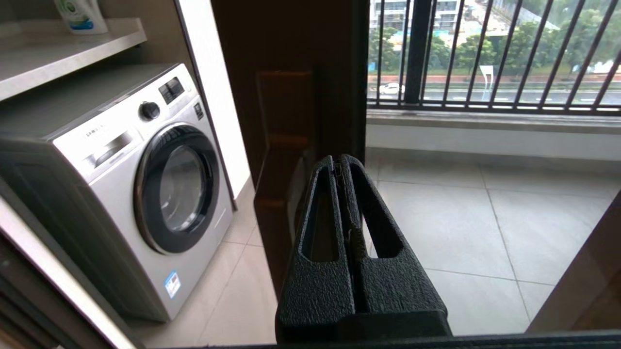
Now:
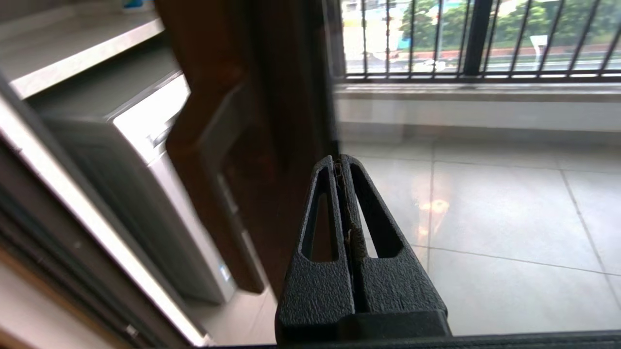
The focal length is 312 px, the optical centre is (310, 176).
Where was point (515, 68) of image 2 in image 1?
[447, 98]
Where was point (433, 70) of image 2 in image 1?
[378, 96]
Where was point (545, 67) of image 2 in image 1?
[472, 98]
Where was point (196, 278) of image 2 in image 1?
[139, 297]
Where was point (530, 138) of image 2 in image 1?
[463, 160]
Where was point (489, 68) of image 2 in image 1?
[425, 96]
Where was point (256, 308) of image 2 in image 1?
[201, 326]
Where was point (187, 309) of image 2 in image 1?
[126, 328]
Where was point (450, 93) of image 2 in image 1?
[393, 119]
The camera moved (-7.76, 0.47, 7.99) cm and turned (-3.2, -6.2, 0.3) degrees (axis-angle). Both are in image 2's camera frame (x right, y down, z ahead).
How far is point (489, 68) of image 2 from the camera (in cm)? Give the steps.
Match in image 1: (425, 96)
Lens distortion: small
With the camera's turn undone = (425, 96) rotated by (3.2, 6.2, -0.3) degrees = (467, 72)
Disparity in x = 467 - 489 = -22 px
Pixels from centre = 467 - 310 = 157 px
Depth = (focal length × move right - pixels from centre × move ahead) / disparity = (312 × (-7.76) - 157 × 7.99) / (-22) = (-2421.12 - 1254.43) / (-22) = -3675.55 / (-22) = 167.1 cm
